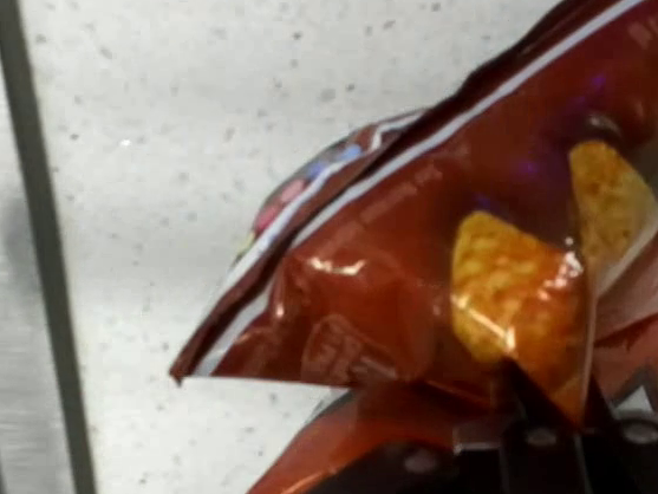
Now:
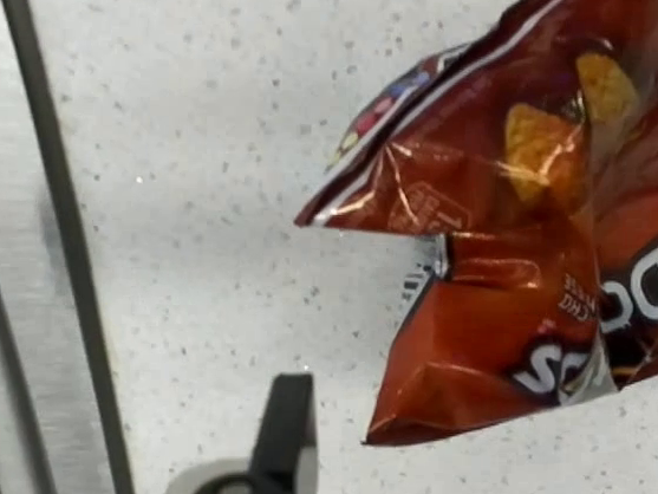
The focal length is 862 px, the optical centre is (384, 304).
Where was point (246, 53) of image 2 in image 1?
[261, 0]
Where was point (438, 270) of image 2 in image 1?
hidden
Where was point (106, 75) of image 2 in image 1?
[92, 14]
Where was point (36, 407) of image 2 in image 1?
out of view
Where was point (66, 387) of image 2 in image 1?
[26, 380]
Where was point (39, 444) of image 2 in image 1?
out of view
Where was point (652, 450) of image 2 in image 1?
out of view
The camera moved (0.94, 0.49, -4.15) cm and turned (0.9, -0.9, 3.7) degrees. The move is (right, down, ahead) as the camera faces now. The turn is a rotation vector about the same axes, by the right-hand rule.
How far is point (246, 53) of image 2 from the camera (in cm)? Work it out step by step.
Match in image 1: (261, 0)
Lens distortion: small
Without the rotation = (261, 0) rotated by (-0.9, 0.9, -3.7) degrees = (257, 24)
Shift in y = 24 − 53 = -29 px
Pixels from centre = 24 − 304 = -280 px
Depth = (focal length × move down − pixels from centre × move ahead) / shift = (862 × 0.49 − (-280) × (-4.15)) / (-29) = (422.38 − 1162) / (-29) = -739.62 / (-29) = 25.5 cm
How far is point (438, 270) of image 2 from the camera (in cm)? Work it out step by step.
Match in image 1: hidden, so can't triangulate
Depth ≈ 24.4 cm
